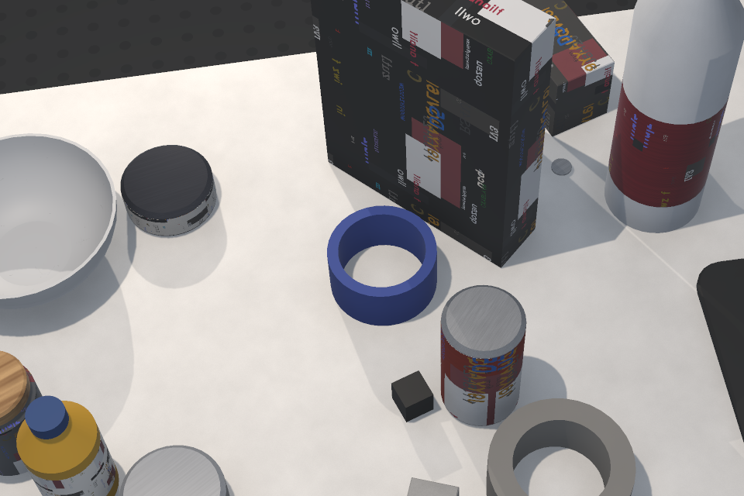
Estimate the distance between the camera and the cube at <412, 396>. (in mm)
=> The camera is 1137mm from the cube at <412, 396>.
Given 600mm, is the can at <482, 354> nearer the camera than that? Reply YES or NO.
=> NO
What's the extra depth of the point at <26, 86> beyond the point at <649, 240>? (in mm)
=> Roughly 1119mm.
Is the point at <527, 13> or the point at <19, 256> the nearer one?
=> That would be the point at <527, 13>.
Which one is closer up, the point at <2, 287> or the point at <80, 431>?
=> I'd say the point at <80, 431>.
